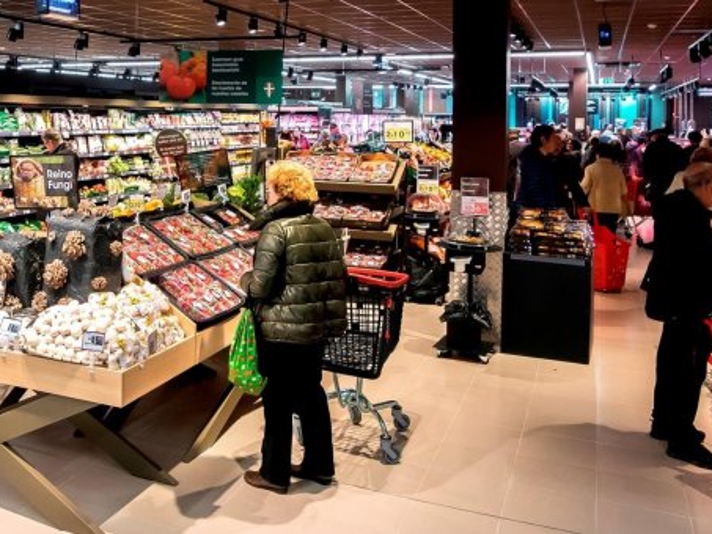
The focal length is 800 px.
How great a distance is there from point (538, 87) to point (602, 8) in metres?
22.2

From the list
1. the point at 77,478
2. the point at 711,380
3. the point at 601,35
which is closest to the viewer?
the point at 77,478

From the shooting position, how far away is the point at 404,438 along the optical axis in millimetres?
4527

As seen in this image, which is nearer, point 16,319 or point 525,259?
point 16,319

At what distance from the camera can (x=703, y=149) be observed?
19.2 ft

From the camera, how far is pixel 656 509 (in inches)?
146

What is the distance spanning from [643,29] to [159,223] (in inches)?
452

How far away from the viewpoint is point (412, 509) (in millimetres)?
3700

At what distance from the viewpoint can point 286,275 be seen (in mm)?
3569

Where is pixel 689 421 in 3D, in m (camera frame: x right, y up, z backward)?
(1.77, -0.82, -4.24)

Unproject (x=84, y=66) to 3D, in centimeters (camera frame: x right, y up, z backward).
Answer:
(-832, 613, -2446)

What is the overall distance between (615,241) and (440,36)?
8096 mm

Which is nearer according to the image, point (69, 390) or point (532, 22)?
point (69, 390)

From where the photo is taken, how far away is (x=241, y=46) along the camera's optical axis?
1734 cm

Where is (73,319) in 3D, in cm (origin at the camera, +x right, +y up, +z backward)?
(-117, -22, -331)

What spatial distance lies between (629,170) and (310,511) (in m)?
13.2

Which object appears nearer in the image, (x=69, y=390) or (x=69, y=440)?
(x=69, y=390)

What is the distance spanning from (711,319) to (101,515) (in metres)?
3.14

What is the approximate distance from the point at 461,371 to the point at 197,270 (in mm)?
2371

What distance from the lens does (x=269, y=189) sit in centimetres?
374

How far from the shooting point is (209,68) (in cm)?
1253

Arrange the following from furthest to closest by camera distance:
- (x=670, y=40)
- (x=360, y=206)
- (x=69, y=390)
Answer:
(x=670, y=40) → (x=360, y=206) → (x=69, y=390)

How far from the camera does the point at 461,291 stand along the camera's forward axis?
6579mm
